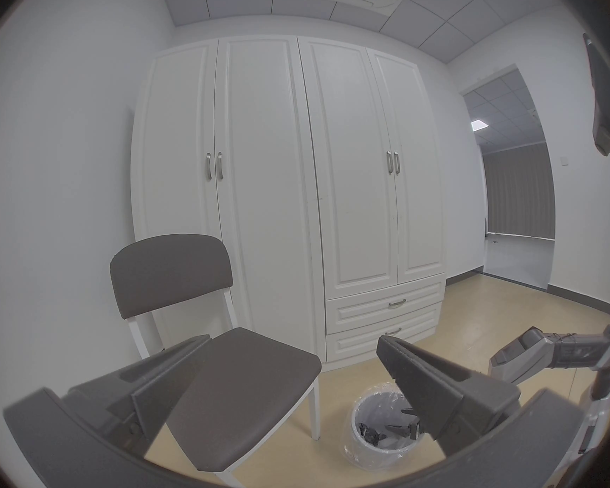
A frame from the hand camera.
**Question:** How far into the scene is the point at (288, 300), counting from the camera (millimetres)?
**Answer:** 759 millimetres

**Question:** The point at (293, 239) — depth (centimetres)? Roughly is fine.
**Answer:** 74 centimetres

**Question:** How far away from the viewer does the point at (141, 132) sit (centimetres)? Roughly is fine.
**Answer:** 53 centimetres

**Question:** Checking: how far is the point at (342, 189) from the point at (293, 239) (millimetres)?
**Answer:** 297 millimetres

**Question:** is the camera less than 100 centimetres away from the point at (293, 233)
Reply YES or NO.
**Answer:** YES

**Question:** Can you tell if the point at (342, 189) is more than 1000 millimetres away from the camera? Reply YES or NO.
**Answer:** NO

